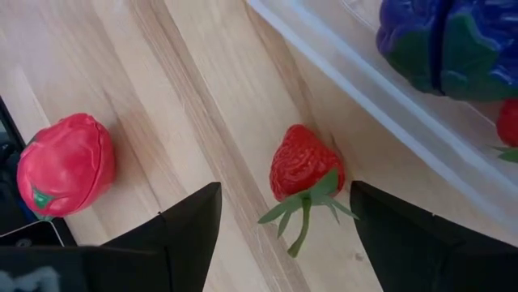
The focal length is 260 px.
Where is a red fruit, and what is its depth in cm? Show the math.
Position in the image: (67, 161)
Edge pixels: (47, 128), (85, 206)
Apparent span = √((85 − 47)² + (206 − 128)²) = 87 px
True span ≈ 5.0 cm
Depth = focal length × true span / apparent span = 260 × 5.0 / 87 = 14.9 cm
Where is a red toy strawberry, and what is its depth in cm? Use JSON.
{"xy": [306, 171], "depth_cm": 10.0}
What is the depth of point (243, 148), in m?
0.137
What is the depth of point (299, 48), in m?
0.116
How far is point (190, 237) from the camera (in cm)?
7.1
